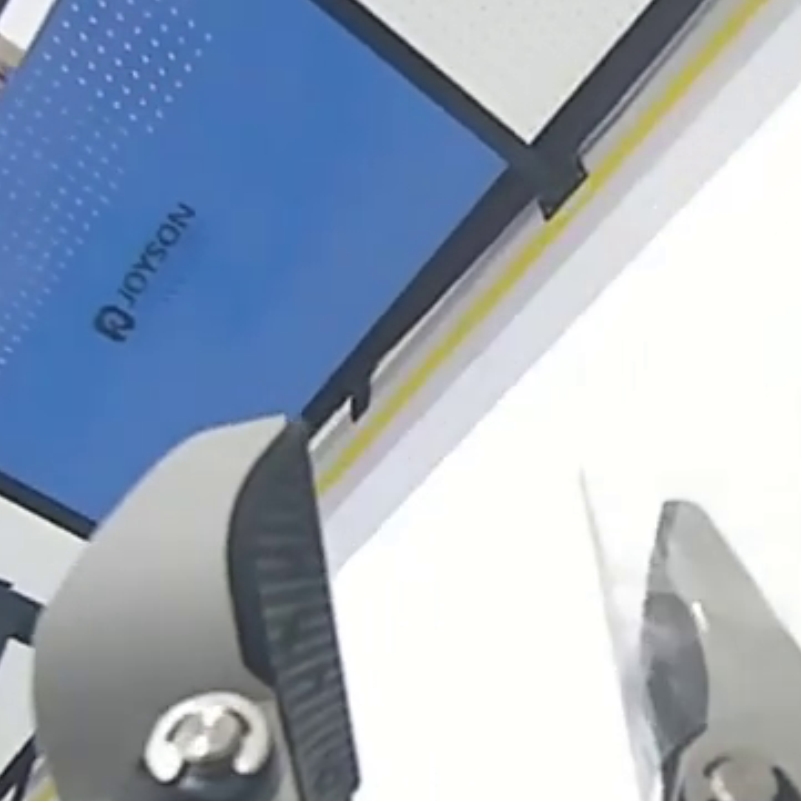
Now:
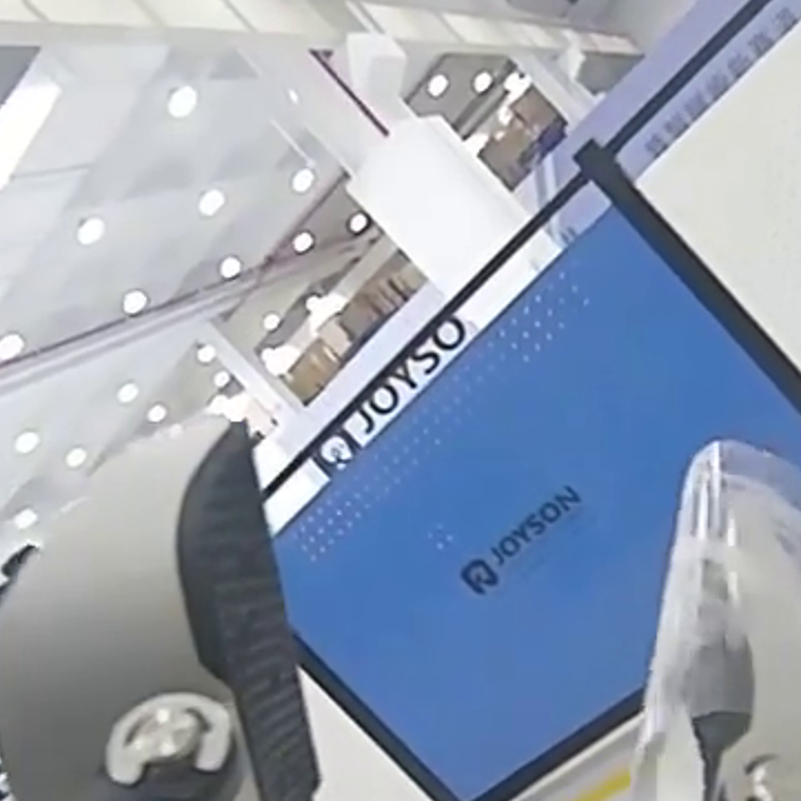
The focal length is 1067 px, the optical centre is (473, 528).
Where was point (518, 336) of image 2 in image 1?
[75, 39]
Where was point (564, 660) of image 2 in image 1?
[227, 383]
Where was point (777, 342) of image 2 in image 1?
[363, 2]
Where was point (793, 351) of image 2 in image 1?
[381, 9]
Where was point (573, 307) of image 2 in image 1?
out of view
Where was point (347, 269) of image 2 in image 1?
out of view
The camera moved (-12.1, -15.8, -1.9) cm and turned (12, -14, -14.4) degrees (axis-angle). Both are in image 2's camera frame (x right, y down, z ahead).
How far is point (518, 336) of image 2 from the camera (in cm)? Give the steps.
Match in image 1: (75, 39)
Lens distortion: too large to triangulate
Depth ≈ 234.7 cm
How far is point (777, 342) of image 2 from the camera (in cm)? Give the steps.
Match in image 1: (363, 2)
Lens distortion: too large to triangulate
Depth ≈ 221.8 cm
